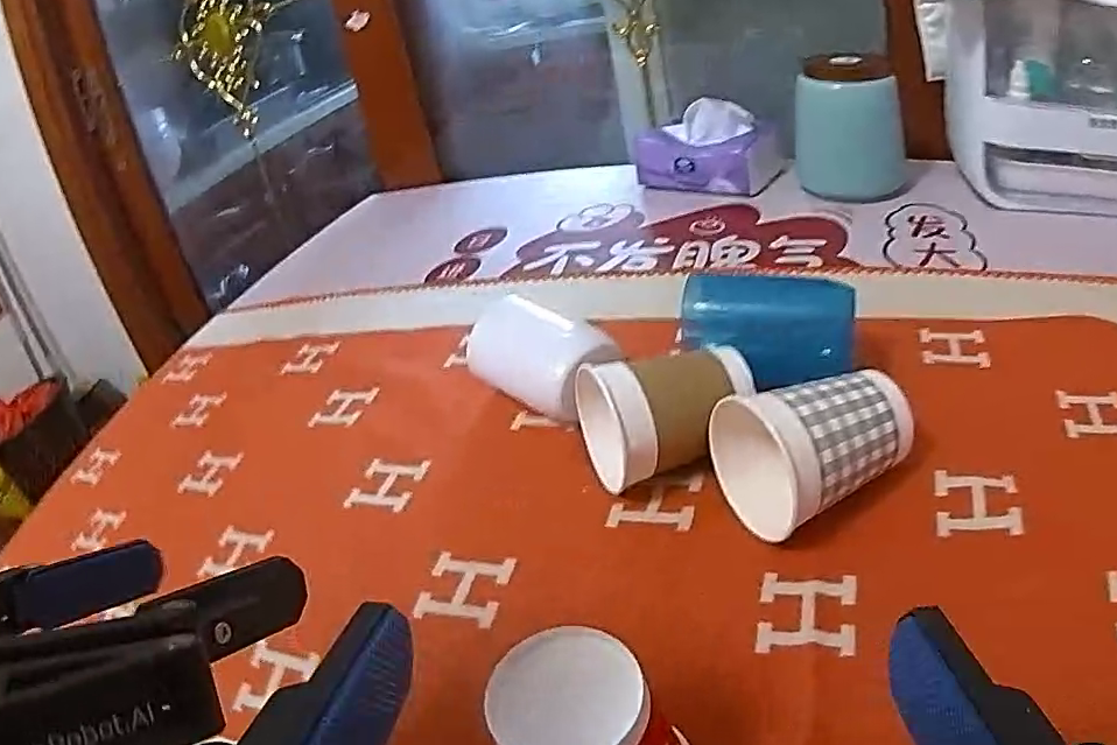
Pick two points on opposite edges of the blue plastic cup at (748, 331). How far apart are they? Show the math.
Actual size: about 10.3 cm
Edges: (681, 331), (854, 331)
Size in pixels = 854 - 681 = 173 px
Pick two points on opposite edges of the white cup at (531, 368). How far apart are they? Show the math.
Actual size: about 6.1 cm
Edges: (514, 398), (562, 316)
Size in pixels = sqrt((562 - 514)^2 + (398 - 316)^2) = 95 px
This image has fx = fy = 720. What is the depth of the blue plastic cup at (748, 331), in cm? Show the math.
Depth = focal length * actual size / size in pixels = 720 * 10.3 / 173 = 42.9 cm
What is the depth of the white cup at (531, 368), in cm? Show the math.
Depth = focal length * actual size / size in pixels = 720 * 6.1 / 95 = 46.2 cm
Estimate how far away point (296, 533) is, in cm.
41.7
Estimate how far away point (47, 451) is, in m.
1.129
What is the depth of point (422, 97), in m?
0.875
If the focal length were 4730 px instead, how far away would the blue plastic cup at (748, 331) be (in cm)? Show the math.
Depth = focal length * actual size / size in pixels = 4730 * 10.3 / 173 = 281.6 cm
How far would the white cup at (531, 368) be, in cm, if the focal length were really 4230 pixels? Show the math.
Depth = focal length * actual size / size in pixels = 4230 * 6.1 / 95 = 271.6 cm
